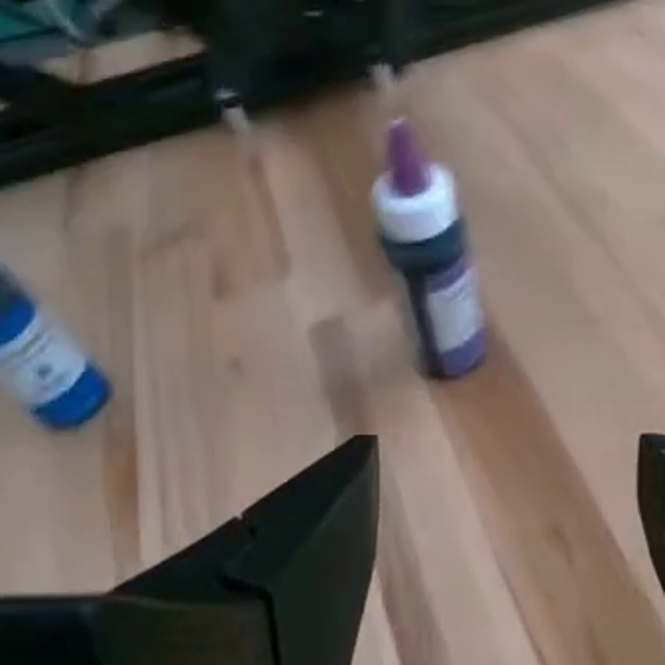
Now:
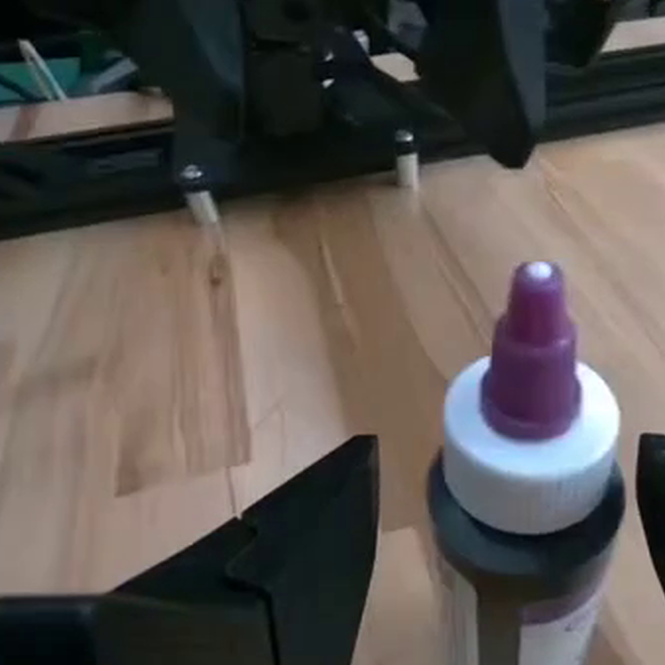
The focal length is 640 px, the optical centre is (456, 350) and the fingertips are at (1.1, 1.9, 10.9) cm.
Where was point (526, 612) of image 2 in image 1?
[429, 282]
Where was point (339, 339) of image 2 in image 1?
[341, 199]
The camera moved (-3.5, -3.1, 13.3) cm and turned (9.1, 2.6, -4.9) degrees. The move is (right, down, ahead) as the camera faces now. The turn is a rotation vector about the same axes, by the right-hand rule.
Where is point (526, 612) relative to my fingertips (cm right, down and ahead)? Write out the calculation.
Same point in image 1: (429, 282)
Lens distortion: small
With the camera's turn undone = (429, 282) rotated by (-9.1, -2.6, 4.9) degrees = (402, 380)
Shift in y = 380 - 612 = -232 px
Pixels from centre = 380 - 350 = 30 px
Depth = (focal length * move down - pixels from centre * move ahead) / shift = (640 * (-3.1) - 30 * 13.3) / (-232) = (-1984 - 399) / (-232) = -2383 / (-232) = 10.3 cm
Right of the camera = (x - centre x) * depth / focal length = (526 - 456) * 10.3 / 640 = 1.1 cm
Down from the camera = (y - centre y) * depth / focal length = (612 - 350) * 10.3 / 640 = 4.2 cm
Offset = (right, down, depth) - fingertips = (1.1, 4.2, 10.3) - (1.1, 1.9, 10.9) = (0.0, 2.3, -0.6) cm
Would closing now pinch that exact spot? no
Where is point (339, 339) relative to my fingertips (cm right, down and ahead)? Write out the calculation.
Same point in image 1: (341, 199)
Lens distortion: small
With the camera's turn undone = (341, 199) rotated by (-9.1, -2.6, 4.9) degrees = (323, 292)
Shift in y = 292 - 339 = -47 px
Pixels from centre = 292 - 350 = -58 px
Depth = (focal length * move down - pixels from centre * move ahead) / shift = (640 * (-3.1) - (-58) * 13.3) / (-47) = (-1984 - (-771.4)) / (-47) = -1212.6 / (-47) = 25.8 cm
Right of the camera = (x - centre x) * depth / focal length = (339 - 456) * 25.8 / 640 = -4.7 cm
Down from the camera = (y - centre y) * depth / focal length = (339 - 350) * 25.8 / 640 = -0.4 cm
Offset = (right, down, depth) - fingertips = (-4.7, -0.4, 25.8) - (1.1, 1.9, 10.9) = (-5.8, -2.3, 14.9) cm
Would closing now pinch that exact spot? no
